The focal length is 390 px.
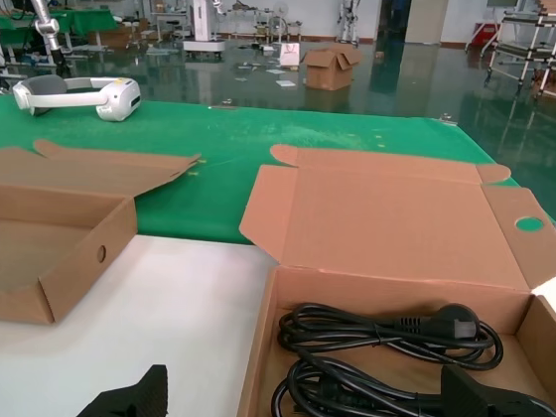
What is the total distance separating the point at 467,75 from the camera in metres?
4.760

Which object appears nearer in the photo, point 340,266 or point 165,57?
point 340,266

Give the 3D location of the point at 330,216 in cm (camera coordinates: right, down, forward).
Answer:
(5.8, 1.0, 43.4)

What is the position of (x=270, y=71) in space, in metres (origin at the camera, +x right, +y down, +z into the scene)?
(-0.090, -1.666, 4.794)

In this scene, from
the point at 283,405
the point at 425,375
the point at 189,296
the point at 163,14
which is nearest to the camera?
the point at 283,405

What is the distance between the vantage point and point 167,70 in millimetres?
4926

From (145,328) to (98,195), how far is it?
8.01 inches

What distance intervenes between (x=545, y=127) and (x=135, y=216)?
12.575 ft

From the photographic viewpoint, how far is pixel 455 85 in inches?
172.21

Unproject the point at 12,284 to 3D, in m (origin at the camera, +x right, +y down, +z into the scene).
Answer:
(-0.281, 0.080, 0.408)

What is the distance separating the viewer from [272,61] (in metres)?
5.343

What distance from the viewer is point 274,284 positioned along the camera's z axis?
35.0 centimetres

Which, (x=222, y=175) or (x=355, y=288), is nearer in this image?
(x=355, y=288)

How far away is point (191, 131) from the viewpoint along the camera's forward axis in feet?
2.682

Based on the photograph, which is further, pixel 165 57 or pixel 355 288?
pixel 165 57

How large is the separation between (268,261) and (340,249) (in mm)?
103

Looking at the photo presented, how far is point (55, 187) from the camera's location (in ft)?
1.662

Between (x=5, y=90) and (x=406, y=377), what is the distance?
2640 millimetres

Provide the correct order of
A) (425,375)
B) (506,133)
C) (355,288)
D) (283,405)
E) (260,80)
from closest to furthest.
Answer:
(283,405), (425,375), (355,288), (506,133), (260,80)

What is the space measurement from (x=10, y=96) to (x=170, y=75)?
3951mm

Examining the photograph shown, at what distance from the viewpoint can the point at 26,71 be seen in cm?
456.5

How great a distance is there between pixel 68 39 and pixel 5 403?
6.314 metres

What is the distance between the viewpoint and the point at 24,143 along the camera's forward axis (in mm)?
738
